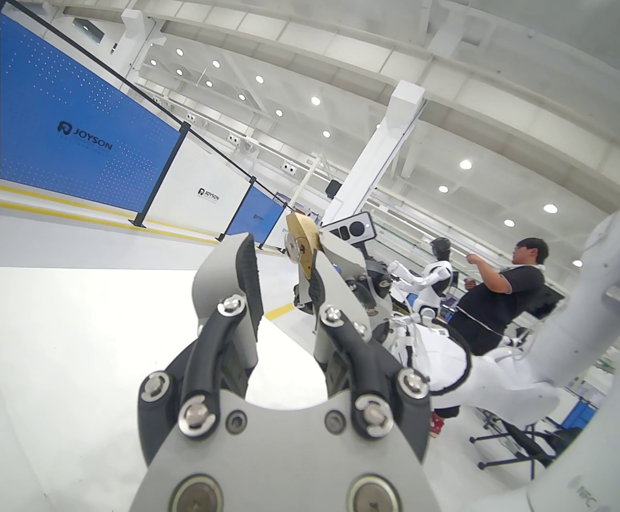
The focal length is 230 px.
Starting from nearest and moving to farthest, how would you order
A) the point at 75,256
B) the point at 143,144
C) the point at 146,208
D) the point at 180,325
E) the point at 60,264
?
1. the point at 180,325
2. the point at 60,264
3. the point at 75,256
4. the point at 143,144
5. the point at 146,208

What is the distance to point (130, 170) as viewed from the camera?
188.6 centimetres

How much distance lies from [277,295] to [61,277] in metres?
2.530

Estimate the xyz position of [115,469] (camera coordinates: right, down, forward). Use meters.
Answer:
(-0.192, 0.213, 0.194)

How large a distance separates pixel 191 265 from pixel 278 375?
198.0cm

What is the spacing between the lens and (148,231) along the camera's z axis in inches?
85.55

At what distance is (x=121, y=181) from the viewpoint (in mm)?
1860

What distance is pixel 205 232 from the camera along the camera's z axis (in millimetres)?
3216

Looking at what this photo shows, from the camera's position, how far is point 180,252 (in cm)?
225.3

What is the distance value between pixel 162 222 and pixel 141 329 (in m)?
2.569

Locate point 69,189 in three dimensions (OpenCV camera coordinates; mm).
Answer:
(-1819, -506, 1548)

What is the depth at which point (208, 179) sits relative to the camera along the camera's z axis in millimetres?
2686

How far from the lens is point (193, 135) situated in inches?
87.33

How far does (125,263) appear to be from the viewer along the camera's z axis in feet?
5.004

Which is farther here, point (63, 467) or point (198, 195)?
point (198, 195)

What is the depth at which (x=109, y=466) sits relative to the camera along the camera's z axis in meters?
0.192

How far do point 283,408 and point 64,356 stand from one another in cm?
35.1

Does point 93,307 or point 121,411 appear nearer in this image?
point 121,411

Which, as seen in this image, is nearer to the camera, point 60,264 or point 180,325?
point 180,325

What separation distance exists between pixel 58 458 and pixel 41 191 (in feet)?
7.129

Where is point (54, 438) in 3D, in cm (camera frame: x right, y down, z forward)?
(-24.6, 17.8, 17.8)

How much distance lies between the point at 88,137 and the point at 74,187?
15.89 inches

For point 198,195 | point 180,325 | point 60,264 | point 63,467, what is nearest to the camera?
point 63,467
